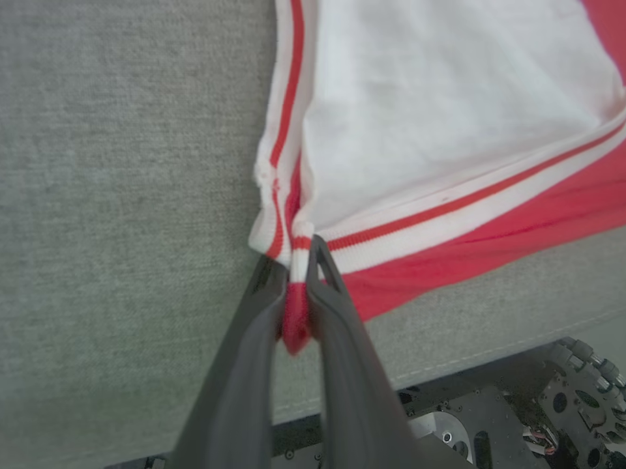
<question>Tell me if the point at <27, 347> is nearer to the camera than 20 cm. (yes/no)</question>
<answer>yes</answer>
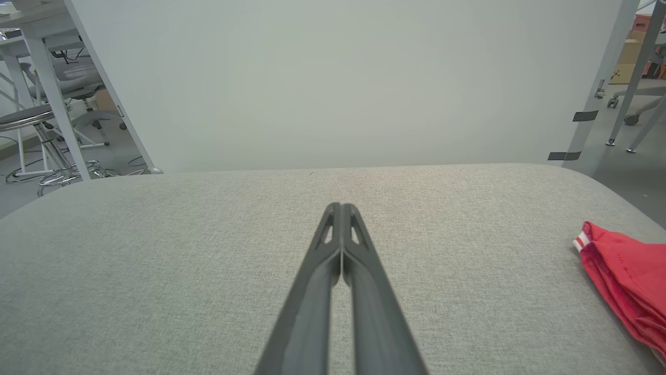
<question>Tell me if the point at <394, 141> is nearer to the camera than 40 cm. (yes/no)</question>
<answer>no</answer>
